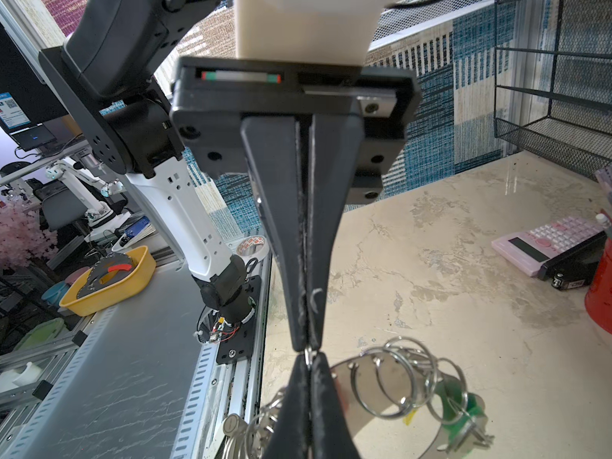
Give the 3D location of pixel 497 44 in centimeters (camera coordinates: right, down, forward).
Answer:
(43.3, -39.1, 57.1)

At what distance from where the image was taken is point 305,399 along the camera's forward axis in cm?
7.4

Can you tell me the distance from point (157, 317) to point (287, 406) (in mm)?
707

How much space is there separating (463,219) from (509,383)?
317 millimetres

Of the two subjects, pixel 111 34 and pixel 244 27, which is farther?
pixel 111 34

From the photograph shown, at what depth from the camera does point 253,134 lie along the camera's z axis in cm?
9.5

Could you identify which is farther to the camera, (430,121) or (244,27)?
(430,121)

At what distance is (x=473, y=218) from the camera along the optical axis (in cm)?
54.2

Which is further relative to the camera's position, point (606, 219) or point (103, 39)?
point (606, 219)

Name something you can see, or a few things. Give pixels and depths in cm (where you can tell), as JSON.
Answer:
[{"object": "pink calculator", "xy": [547, 242], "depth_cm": 42.2}, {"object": "green tag", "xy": [459, 401]}]

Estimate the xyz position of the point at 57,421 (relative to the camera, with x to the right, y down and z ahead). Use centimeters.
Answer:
(-48.4, 35.1, 51.4)

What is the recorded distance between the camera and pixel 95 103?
0.280 meters

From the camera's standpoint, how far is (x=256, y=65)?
0.337 feet

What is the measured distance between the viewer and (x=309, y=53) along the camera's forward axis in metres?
0.102

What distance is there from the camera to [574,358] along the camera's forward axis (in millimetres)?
312

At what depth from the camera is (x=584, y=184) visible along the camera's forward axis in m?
0.511

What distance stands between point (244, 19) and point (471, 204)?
0.626 metres

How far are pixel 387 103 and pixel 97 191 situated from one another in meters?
1.512
